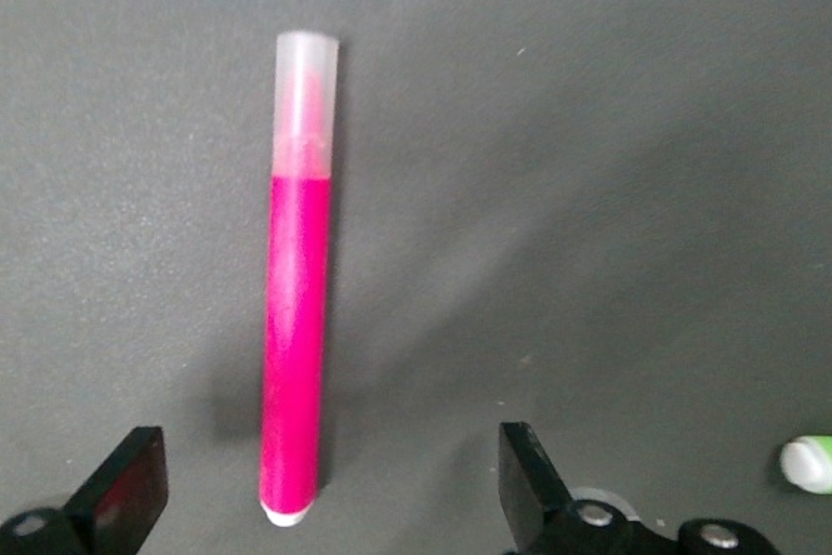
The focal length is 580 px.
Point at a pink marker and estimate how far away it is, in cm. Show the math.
Position in the image: (304, 86)
Edge pixels: (284, 526), (308, 34)
Span in the image = √((308 - 284)² + (526 - 34)²) = 493 px
Actual span ≈ 13.6 cm
Distance = focal length · actual span / span in the image = 580 · 13.6 / 493 = 16.0 cm
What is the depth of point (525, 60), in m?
0.158
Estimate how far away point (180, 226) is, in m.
0.163
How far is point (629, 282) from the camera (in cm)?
16.7
